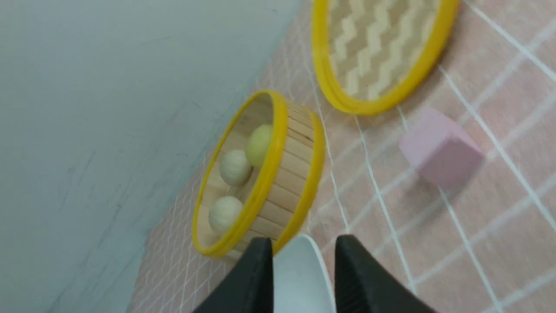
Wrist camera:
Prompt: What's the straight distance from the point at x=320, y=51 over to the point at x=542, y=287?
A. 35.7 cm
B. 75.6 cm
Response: A

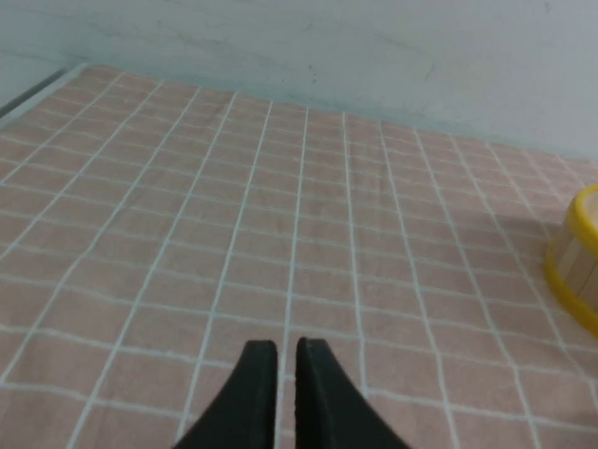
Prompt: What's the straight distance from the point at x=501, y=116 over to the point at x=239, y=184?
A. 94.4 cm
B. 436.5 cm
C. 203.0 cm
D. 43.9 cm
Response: D

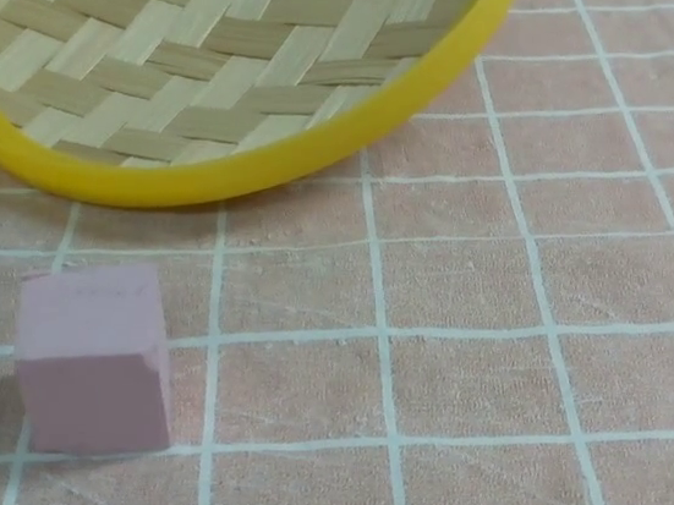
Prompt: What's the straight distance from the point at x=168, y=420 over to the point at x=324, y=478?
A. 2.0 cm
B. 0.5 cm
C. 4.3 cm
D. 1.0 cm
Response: C

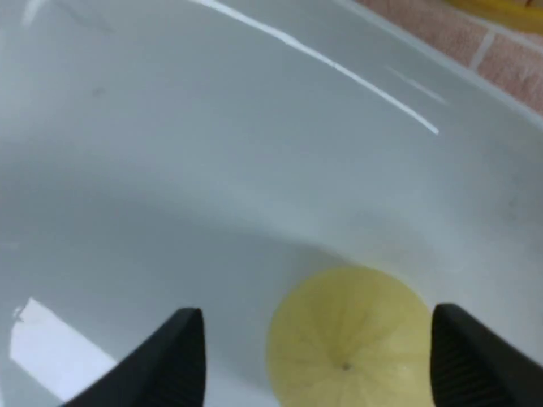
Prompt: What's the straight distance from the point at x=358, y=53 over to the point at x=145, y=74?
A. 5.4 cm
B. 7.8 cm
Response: B

